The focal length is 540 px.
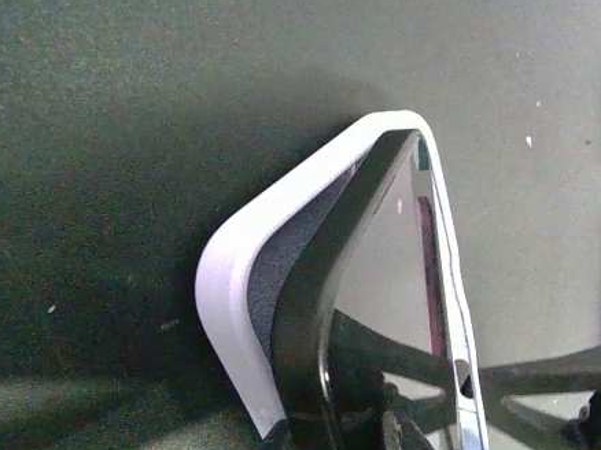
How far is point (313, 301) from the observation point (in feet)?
0.267

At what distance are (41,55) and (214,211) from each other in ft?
0.121

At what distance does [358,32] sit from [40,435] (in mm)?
104

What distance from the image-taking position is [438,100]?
0.158 meters

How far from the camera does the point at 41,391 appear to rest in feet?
0.260

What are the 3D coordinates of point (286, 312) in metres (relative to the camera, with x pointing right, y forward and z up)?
(-0.002, 0.082, -0.013)

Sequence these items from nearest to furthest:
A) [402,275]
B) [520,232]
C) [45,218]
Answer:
[45,218] → [402,275] → [520,232]

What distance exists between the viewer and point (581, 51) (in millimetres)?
260

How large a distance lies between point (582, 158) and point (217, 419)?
0.833 ft

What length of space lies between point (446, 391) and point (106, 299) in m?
0.101

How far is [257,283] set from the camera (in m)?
0.103

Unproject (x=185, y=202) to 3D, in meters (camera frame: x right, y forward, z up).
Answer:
(-0.020, 0.096, 0.004)

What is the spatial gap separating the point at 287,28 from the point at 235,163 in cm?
3.0

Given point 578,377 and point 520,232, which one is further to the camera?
point 520,232

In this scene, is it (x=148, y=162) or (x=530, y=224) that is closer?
(x=148, y=162)

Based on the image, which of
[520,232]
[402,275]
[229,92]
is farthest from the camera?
[520,232]

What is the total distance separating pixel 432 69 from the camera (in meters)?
0.155

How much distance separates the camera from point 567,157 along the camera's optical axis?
25.9cm

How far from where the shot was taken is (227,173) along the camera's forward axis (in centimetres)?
10.2

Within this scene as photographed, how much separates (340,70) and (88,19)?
59 millimetres

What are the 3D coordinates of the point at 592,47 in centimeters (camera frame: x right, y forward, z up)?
(15.1, 27.3, 9.2)

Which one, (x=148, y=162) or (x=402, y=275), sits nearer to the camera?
(x=148, y=162)

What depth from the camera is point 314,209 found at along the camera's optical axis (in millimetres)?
116
